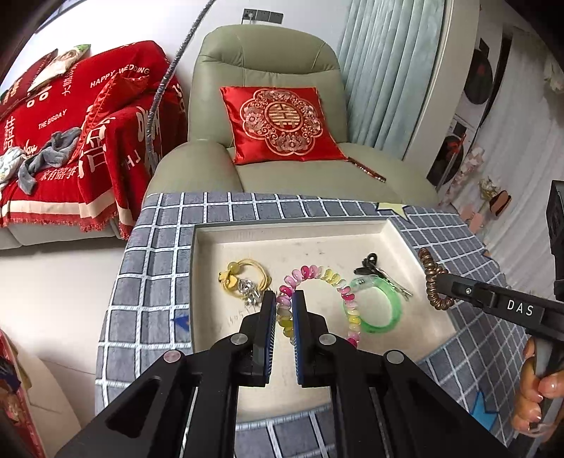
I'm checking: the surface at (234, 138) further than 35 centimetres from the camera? yes
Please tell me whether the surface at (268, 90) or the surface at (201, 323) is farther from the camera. the surface at (268, 90)
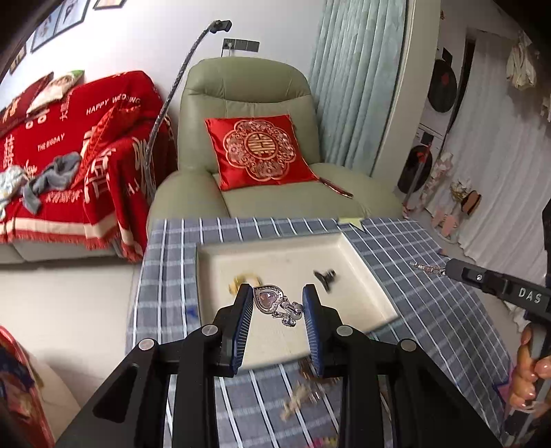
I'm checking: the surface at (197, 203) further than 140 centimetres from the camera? no
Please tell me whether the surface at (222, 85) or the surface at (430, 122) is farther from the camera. the surface at (430, 122)
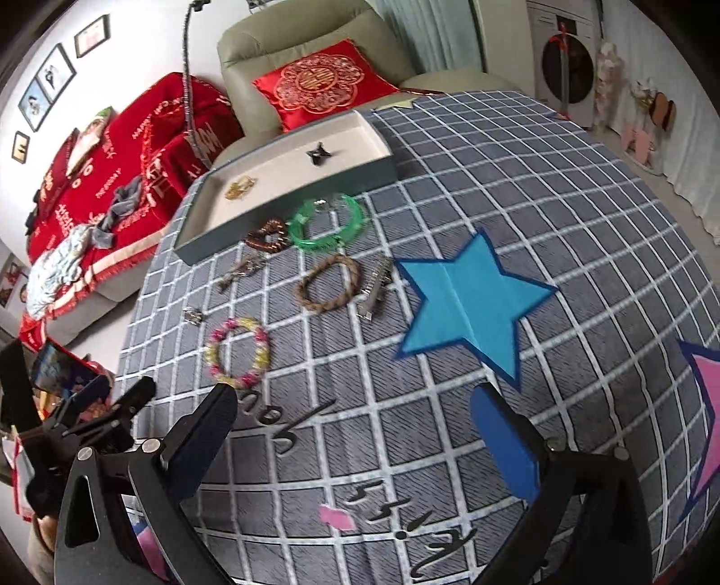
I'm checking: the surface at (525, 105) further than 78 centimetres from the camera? no
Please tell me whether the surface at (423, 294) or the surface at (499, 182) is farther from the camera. the surface at (499, 182)
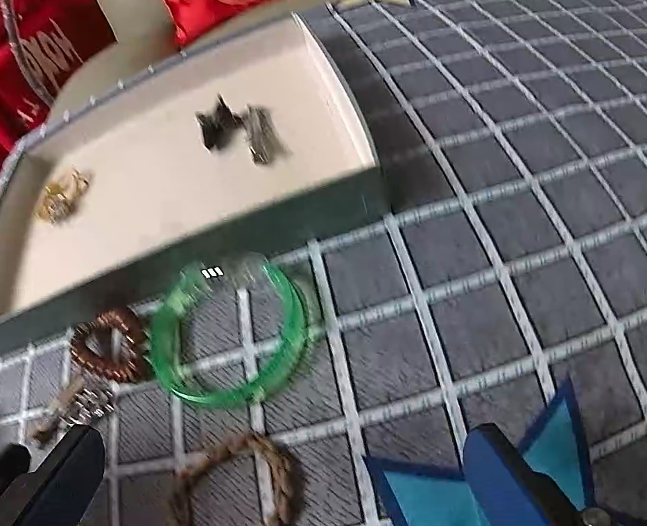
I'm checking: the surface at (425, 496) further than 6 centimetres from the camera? yes
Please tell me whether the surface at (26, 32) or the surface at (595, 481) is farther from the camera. the surface at (26, 32)
